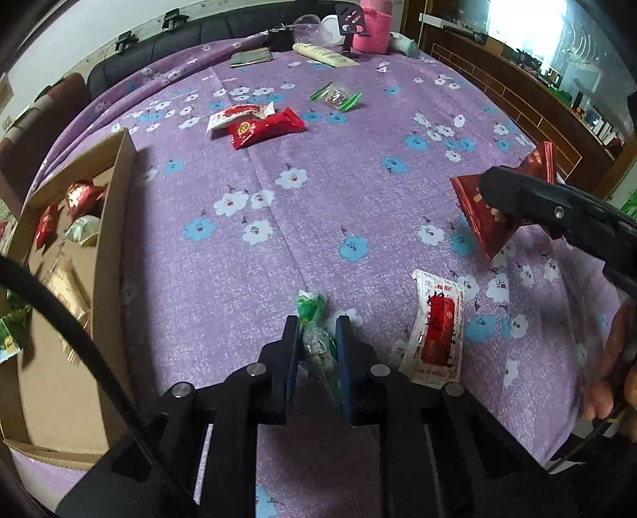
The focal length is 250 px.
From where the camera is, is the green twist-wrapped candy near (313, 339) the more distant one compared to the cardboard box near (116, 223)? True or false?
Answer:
False
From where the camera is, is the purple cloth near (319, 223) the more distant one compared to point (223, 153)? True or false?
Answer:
False
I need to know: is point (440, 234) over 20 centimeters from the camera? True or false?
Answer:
False
